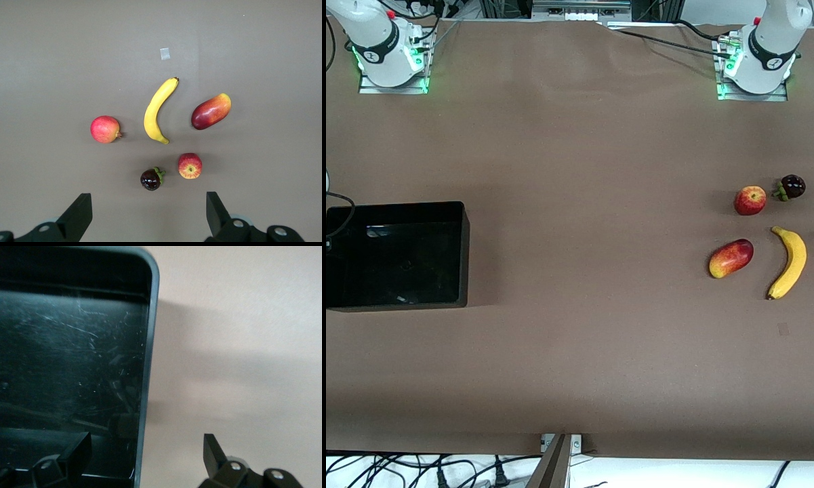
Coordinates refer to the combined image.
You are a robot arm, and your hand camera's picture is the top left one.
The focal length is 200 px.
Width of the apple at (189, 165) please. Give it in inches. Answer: 2.5
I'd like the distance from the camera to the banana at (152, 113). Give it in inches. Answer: 20.8
